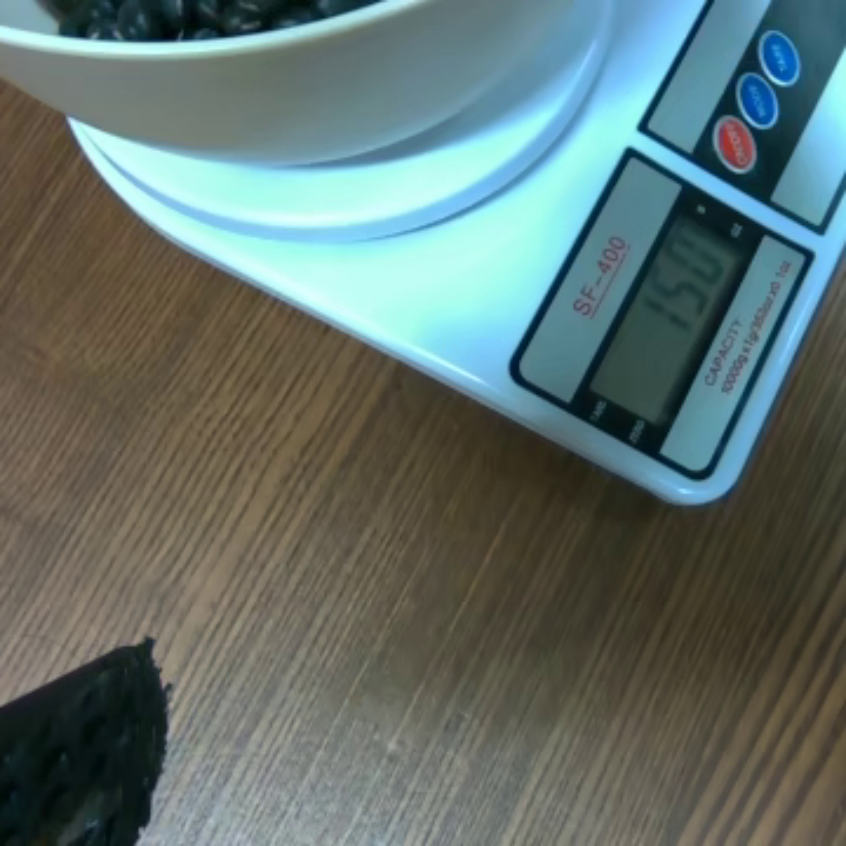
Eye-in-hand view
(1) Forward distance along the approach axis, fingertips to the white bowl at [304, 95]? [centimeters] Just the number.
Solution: 5.8
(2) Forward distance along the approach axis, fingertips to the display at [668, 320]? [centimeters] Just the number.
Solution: 10.9
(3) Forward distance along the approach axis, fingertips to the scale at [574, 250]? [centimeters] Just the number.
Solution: 11.6
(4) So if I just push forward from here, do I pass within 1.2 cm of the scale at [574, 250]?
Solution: no
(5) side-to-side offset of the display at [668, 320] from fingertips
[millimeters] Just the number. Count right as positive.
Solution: +33
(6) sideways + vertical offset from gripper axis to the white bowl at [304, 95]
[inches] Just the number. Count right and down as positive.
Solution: (-1.4, -2.6)
